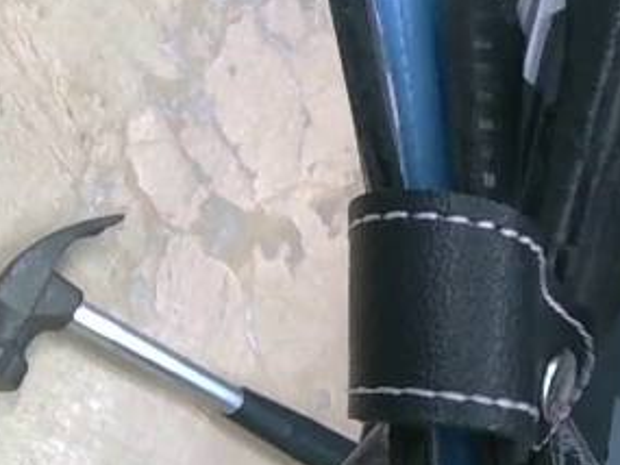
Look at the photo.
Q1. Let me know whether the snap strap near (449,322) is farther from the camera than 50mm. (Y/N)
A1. Y

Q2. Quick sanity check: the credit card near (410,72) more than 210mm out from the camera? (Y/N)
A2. N

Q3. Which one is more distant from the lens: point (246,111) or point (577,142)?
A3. point (246,111)

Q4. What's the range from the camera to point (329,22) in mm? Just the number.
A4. 433

